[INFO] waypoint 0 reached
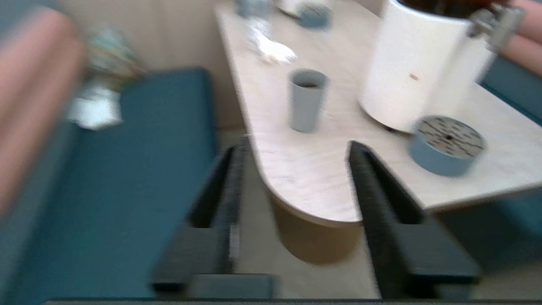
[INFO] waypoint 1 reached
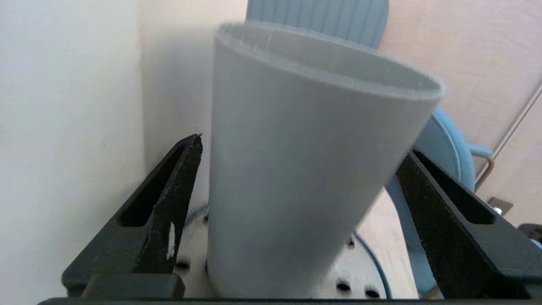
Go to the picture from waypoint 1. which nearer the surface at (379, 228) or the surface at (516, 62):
The surface at (379, 228)
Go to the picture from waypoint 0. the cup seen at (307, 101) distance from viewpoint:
54.4 cm
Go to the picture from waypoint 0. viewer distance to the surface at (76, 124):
109.7 cm
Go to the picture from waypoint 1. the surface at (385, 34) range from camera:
101.0 cm
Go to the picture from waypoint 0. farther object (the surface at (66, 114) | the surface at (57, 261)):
The surface at (66, 114)
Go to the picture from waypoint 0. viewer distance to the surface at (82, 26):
122.3 cm
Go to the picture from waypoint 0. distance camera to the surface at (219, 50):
146.2 cm
